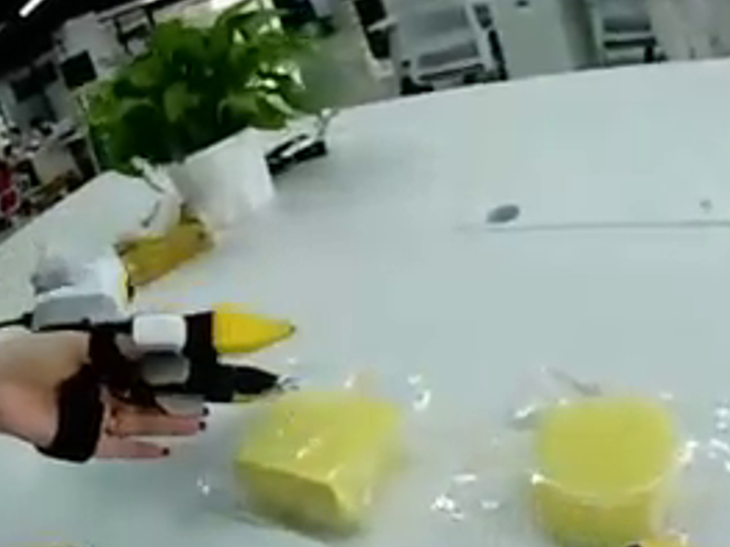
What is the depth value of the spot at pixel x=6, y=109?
535.0 centimetres.
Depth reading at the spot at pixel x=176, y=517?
37.8 centimetres.
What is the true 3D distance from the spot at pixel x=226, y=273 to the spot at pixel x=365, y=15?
524.5 centimetres.
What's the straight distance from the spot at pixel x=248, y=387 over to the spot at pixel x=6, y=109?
652.0 centimetres.
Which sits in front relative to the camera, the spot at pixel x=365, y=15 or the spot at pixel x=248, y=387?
The spot at pixel x=248, y=387.
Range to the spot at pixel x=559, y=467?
27.0 centimetres.
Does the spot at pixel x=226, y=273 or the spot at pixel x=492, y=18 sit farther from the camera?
The spot at pixel x=492, y=18.
